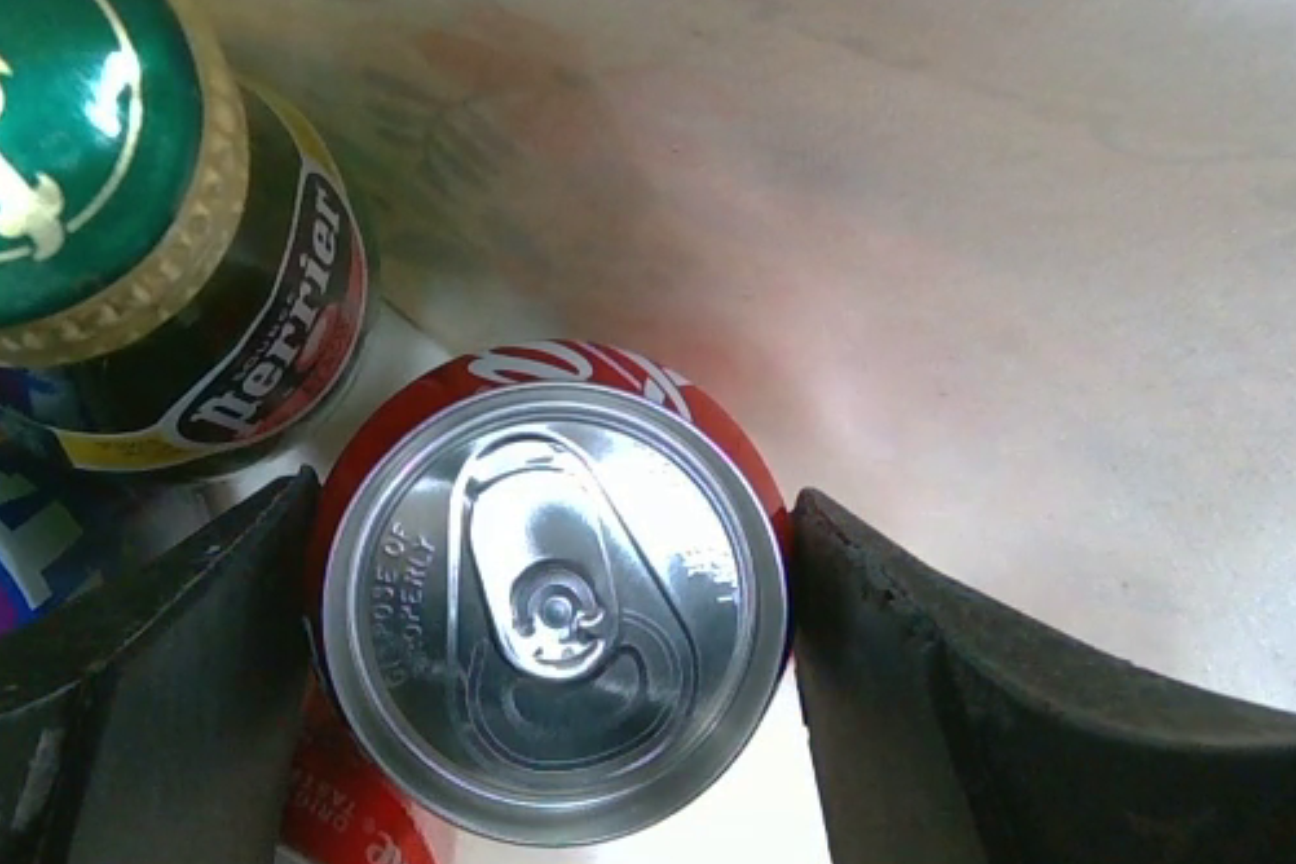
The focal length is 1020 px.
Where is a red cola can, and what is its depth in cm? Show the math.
Position in the image: (544, 562)
Edges: (541, 342), (555, 844)
Apparent size = sqrt((555 - 541)**2 + (844 - 342)**2) = 502 px
Actual size ~ 6.0 cm
Depth = focal length * actual size / apparent size = 1020 * 6.0 / 502 = 12.2 cm
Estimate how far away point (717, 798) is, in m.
0.25
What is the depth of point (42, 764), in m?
0.07
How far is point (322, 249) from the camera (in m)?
0.12
